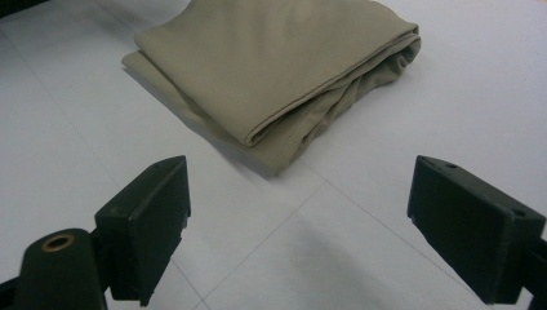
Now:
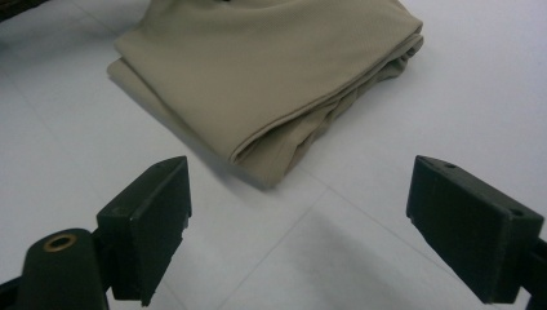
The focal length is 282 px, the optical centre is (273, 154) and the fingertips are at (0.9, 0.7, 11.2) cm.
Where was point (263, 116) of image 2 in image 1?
[277, 102]
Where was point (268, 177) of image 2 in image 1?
[276, 163]
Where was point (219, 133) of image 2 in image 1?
[235, 117]
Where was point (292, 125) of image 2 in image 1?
[300, 116]
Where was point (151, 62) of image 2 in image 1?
[171, 54]
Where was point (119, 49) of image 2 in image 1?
[138, 42]
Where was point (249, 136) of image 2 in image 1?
[265, 119]
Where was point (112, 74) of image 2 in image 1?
[128, 65]
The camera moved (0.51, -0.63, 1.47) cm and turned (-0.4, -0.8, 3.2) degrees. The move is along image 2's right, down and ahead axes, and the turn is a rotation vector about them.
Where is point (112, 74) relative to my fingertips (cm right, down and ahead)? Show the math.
Match in image 1: (128, 65)
Lens distortion: small
Corrected for the turn = (128, 65) rotated by (0.4, 0.8, -3.2) degrees = (128, 72)
Shift in x = 128 - 112 = 16 px
Pixels from centre = 128 - 273 = -145 px
Depth = (focal length × move right - pixels from centre × move ahead) / shift = (282 × 0.51 - (-145) × 1.47) / 16 = (143.82 - (-213.15)) / 16 = 356.97 / 16 = 22.3 cm
Right of the camera = (x - centre x) × depth / focal length = (112 - 273) × 22.3 / 282 = -12.7 cm
Down from the camera = (y - centre y) × depth / focal length = (74 - 154) × 22.3 / 282 = -6.3 cm
From the fingertips = (right, down, depth) - fingertips = (-12.7, -6.3, 22.3) - (0.9, 0.7, 11.2) = (-13.6, -7.0, 11.1) cm
Between the fingers? no
